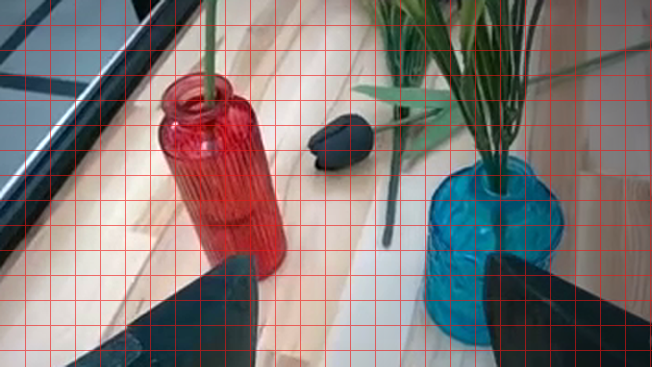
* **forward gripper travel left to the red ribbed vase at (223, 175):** 18.8 cm
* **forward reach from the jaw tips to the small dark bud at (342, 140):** 29.8 cm
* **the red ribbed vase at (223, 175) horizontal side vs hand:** left
